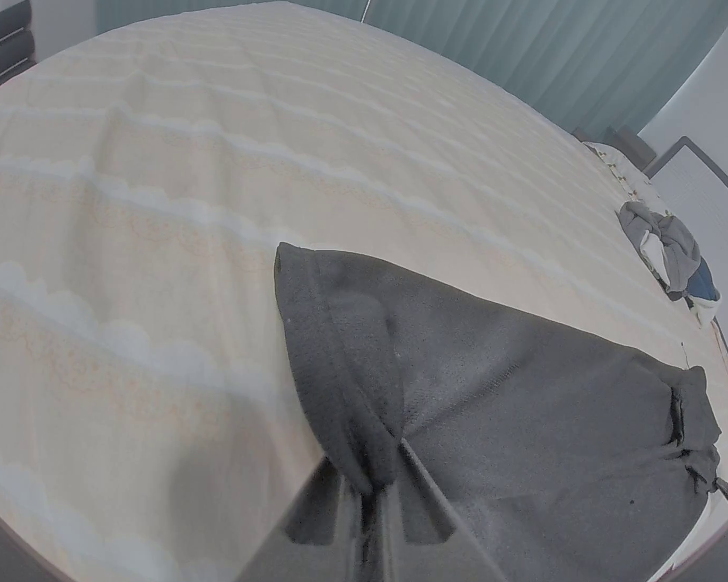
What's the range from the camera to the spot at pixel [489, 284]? Estimated at 181 millimetres.
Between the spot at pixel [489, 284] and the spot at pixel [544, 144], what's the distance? Roughly 605 millimetres.
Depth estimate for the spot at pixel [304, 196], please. The depth is 164 millimetres.
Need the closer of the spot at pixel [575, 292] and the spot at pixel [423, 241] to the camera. It's the spot at pixel [423, 241].
